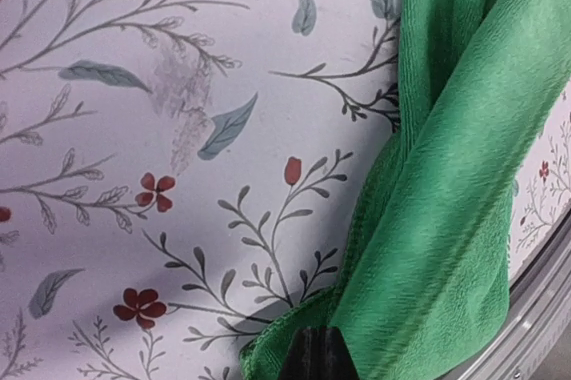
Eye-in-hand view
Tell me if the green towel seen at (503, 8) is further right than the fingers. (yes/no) Yes
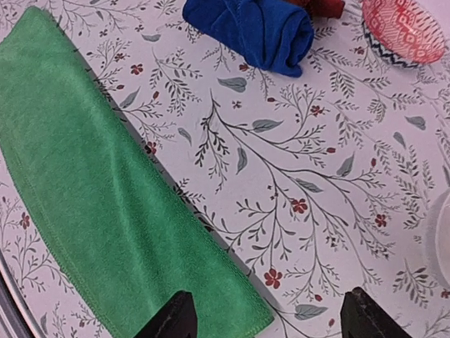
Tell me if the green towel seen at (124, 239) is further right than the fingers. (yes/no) No
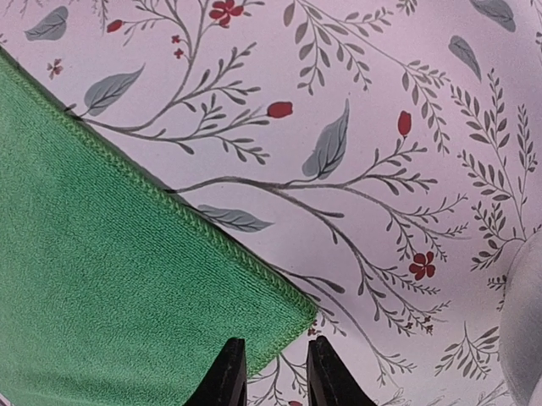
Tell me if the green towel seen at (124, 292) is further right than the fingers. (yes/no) No
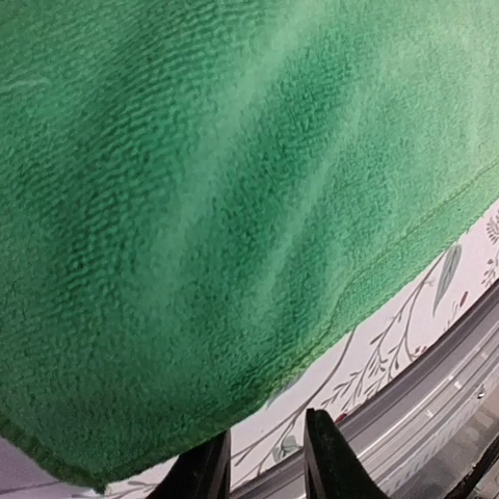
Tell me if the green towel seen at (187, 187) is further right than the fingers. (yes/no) No
